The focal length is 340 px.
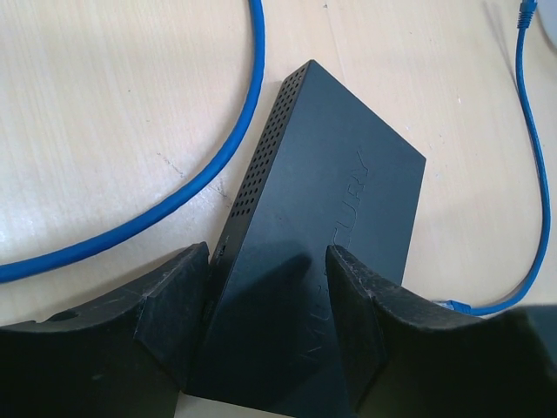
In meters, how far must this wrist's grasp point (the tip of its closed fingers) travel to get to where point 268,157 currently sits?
0.042

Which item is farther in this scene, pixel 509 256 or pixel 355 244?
pixel 509 256

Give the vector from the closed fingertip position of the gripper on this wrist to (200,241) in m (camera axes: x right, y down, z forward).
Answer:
(-0.030, -0.004, 0.004)

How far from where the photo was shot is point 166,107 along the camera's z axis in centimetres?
15.2

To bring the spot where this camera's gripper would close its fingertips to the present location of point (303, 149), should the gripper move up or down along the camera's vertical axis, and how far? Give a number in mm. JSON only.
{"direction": "up", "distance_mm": 46}

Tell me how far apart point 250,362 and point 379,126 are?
136 mm

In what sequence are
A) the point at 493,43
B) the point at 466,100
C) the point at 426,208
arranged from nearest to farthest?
the point at 426,208, the point at 466,100, the point at 493,43

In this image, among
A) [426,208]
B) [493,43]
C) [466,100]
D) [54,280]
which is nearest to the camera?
[54,280]

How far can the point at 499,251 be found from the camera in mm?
305

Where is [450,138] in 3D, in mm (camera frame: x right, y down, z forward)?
(140, -62, 279)

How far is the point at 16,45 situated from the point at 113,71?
3.2cm

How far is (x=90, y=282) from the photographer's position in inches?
5.04

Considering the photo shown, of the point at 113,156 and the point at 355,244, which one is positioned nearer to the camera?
the point at 113,156

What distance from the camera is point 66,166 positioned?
0.419 feet

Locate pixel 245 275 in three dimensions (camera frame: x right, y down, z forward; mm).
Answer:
(-14, 24, 133)

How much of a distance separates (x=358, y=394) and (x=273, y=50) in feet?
0.563

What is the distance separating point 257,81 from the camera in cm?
17.3

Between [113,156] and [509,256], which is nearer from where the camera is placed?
[113,156]

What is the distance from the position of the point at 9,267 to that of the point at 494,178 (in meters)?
0.358

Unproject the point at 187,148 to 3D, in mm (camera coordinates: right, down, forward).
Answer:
(-43, -30, 155)

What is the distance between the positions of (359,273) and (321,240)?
50mm

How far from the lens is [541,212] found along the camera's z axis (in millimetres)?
366

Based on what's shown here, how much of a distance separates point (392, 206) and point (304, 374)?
9.7 centimetres

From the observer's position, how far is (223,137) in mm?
166

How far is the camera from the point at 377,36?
241mm

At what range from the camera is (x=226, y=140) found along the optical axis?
0.160m

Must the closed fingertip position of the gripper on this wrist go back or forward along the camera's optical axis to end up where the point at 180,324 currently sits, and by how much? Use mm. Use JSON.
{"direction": "back", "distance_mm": 40}
